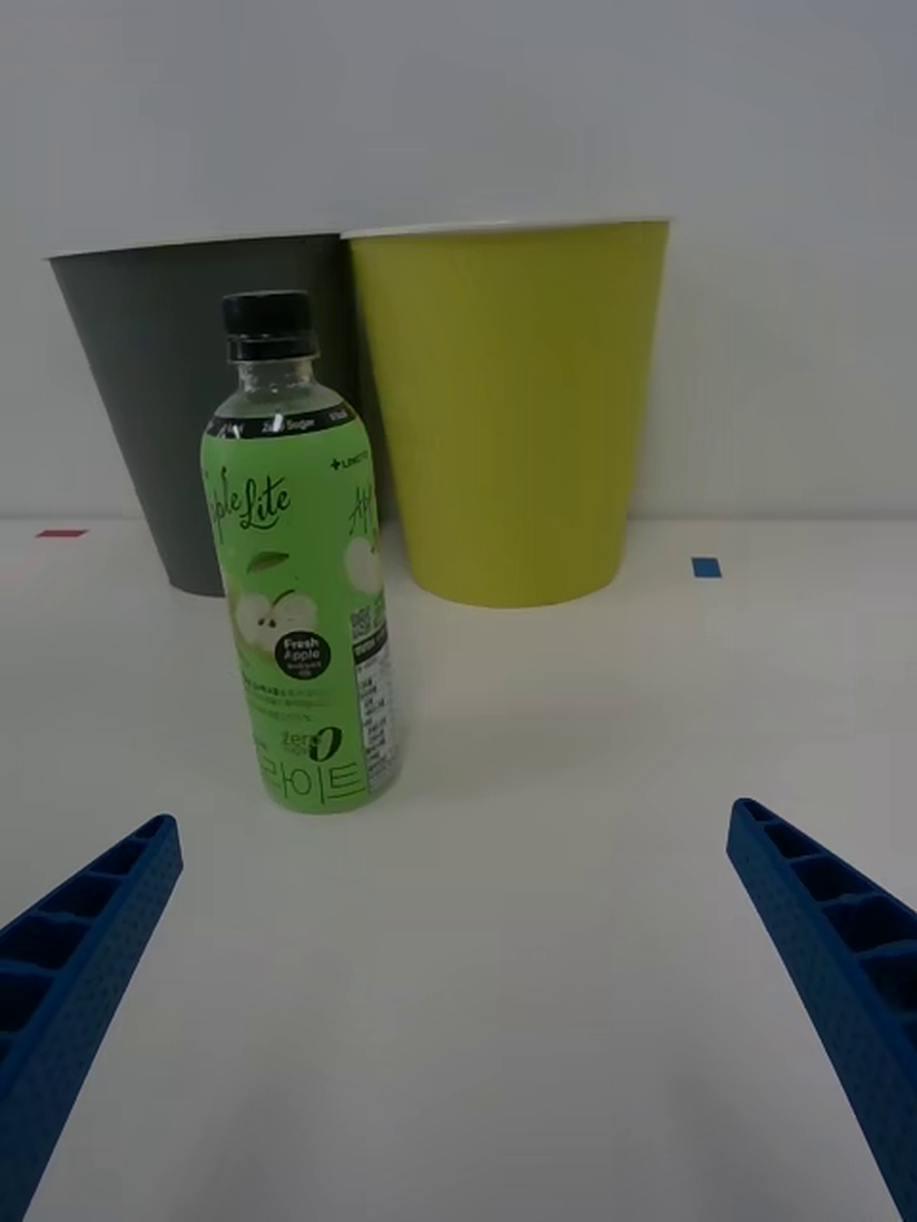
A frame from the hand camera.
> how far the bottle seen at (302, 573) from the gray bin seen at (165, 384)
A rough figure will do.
About 26 centimeters.
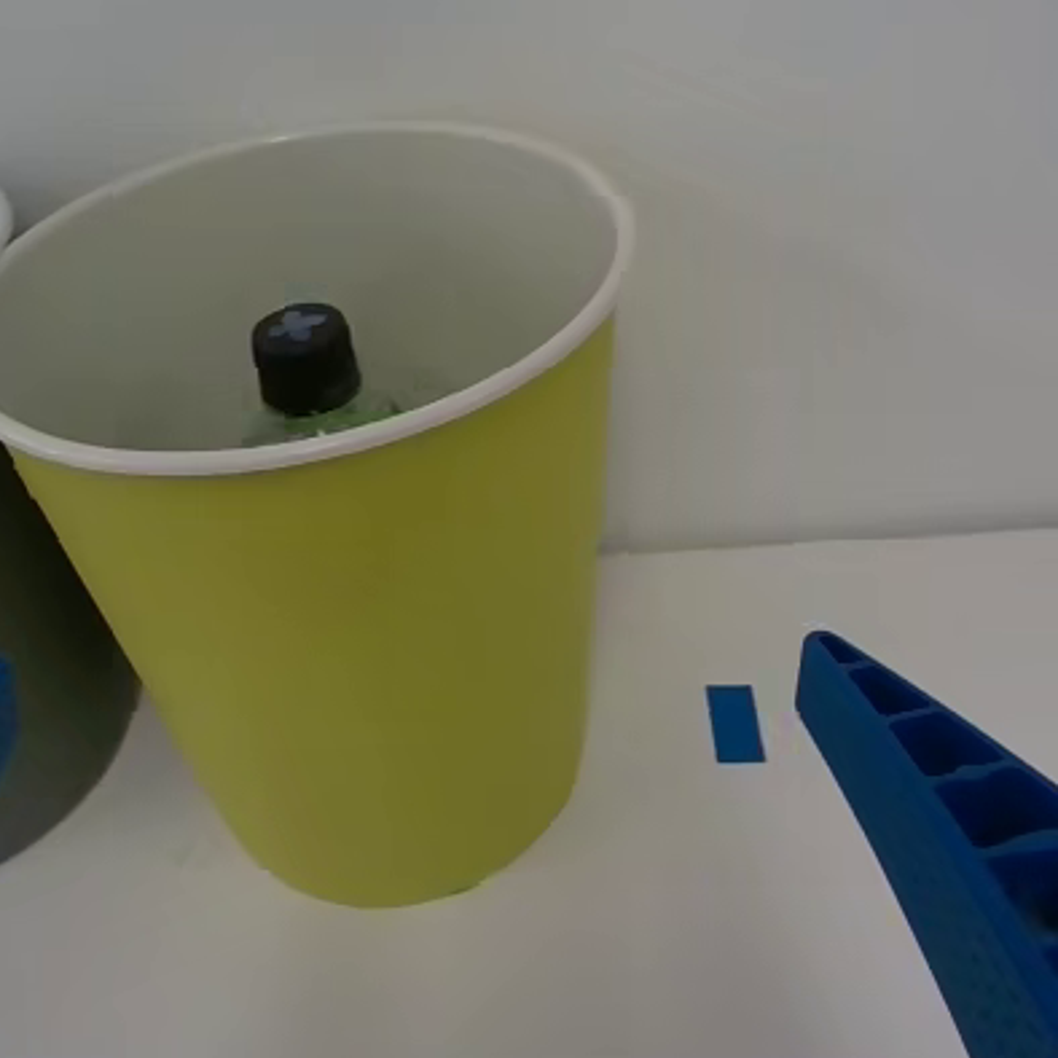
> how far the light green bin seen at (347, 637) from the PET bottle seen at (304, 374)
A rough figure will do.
About 7 centimeters.
